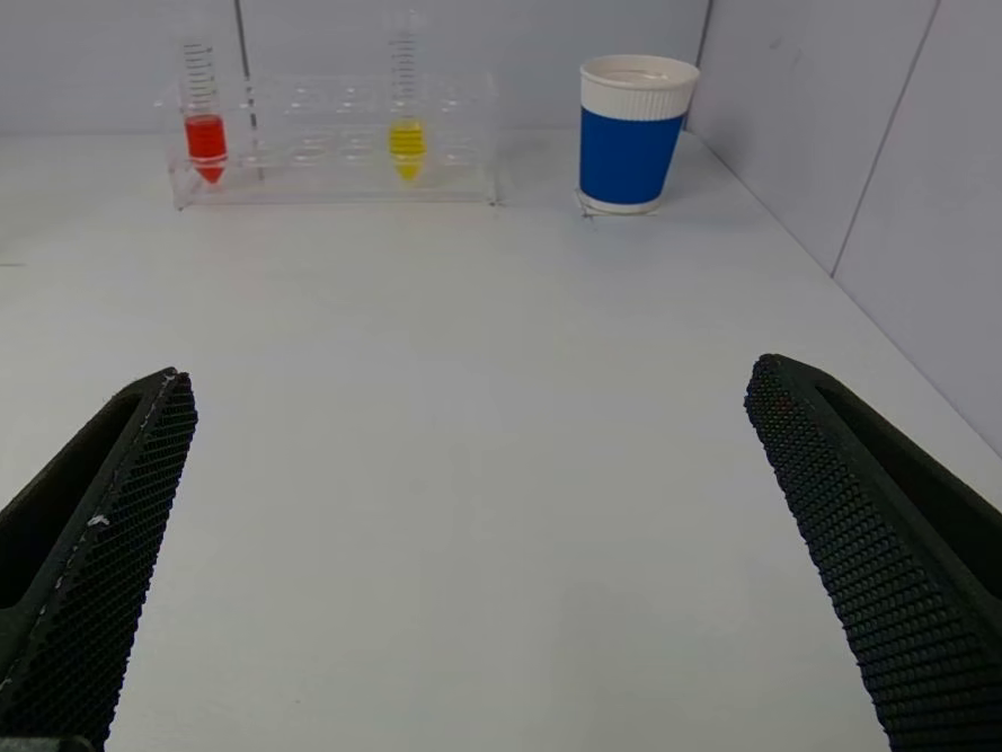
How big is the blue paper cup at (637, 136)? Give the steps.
Actual size ~ 11.1 cm
Endpoints: (636, 214), (639, 56)
Size in the image = sqrt((639 - 636)**2 + (214 - 56)**2) = 158 px
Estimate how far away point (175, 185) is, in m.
0.53
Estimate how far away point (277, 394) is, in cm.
35.5
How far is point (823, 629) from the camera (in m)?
0.25
